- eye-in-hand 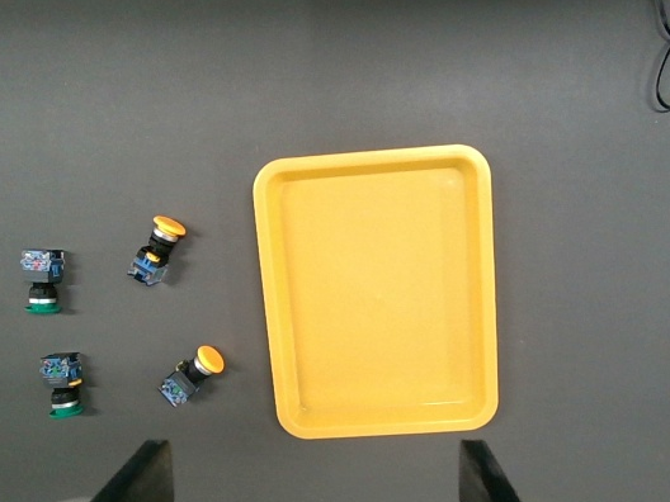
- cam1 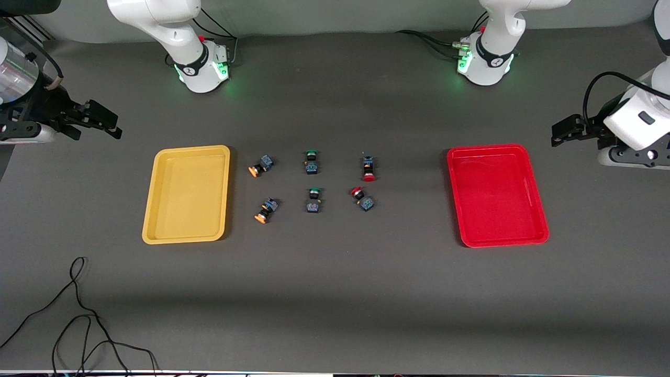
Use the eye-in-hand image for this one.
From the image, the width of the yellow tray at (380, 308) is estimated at 26.8 cm.
